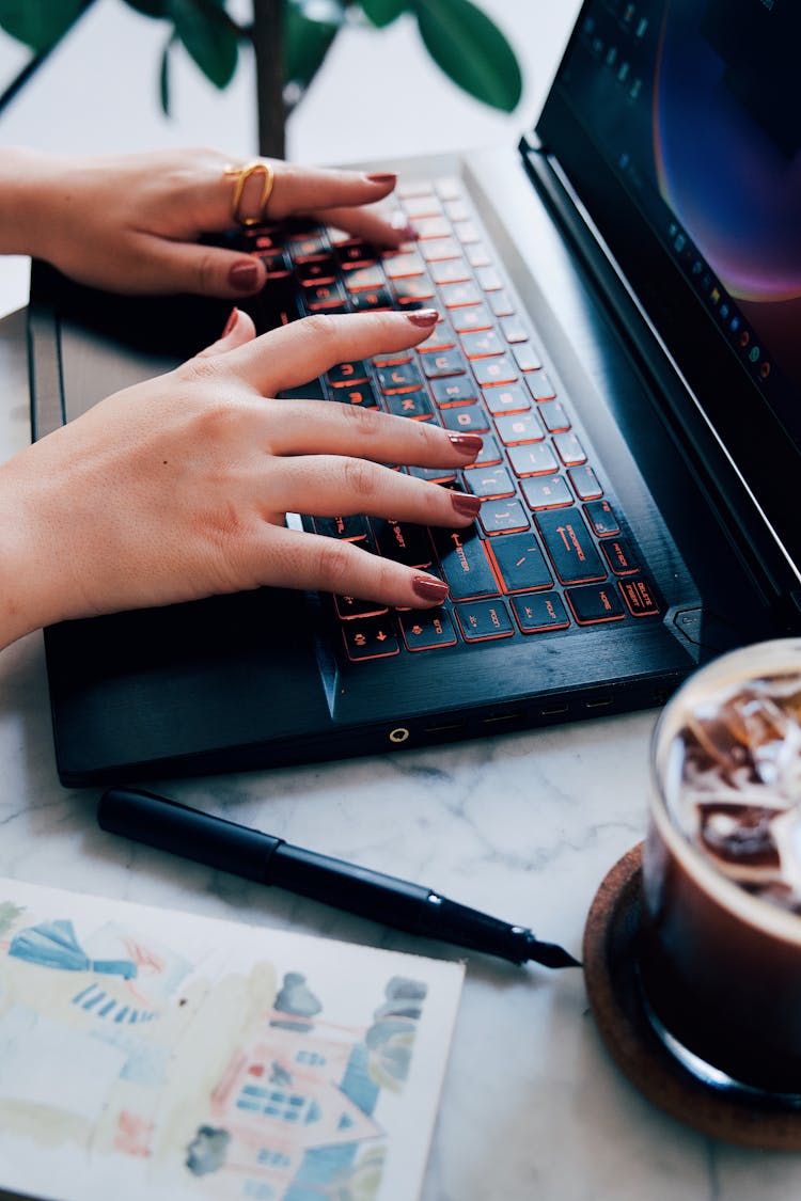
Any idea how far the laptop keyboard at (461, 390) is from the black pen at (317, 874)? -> 23.6cm
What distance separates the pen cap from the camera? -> 53.4cm
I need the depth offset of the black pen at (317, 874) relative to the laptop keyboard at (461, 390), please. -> -14.2cm
